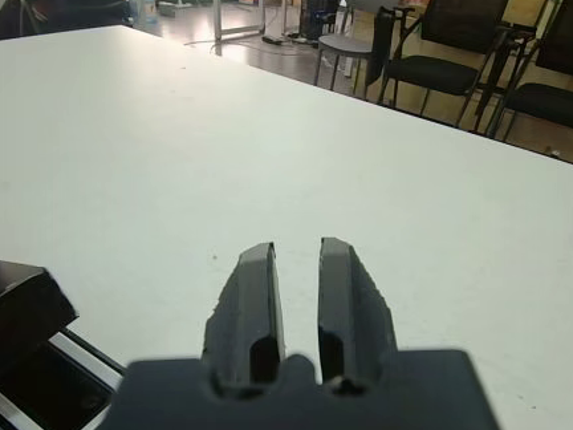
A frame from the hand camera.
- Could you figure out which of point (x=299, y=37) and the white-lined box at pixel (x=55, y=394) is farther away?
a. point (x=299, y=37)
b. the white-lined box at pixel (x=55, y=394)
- a
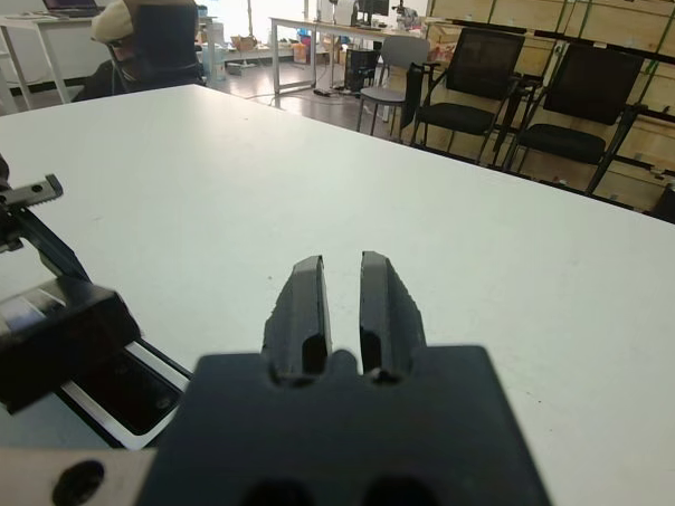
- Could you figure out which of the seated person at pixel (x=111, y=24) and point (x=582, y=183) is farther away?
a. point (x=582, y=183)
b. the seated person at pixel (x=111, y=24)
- a
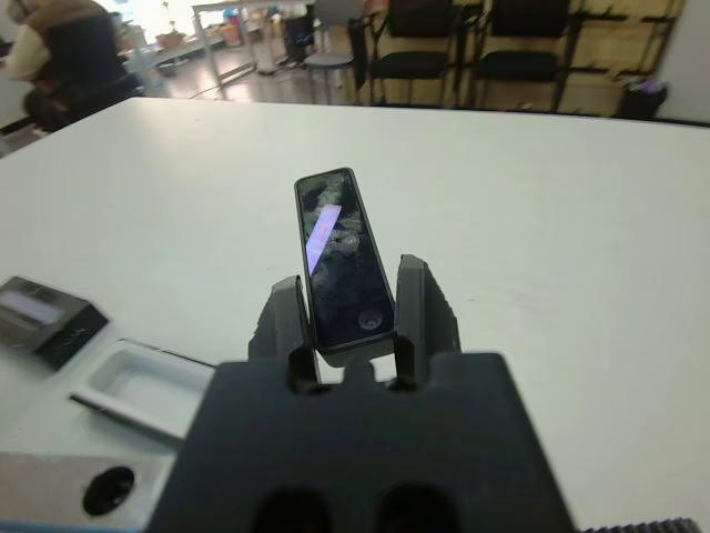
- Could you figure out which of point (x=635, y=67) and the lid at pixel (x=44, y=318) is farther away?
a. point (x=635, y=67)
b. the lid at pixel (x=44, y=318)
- a
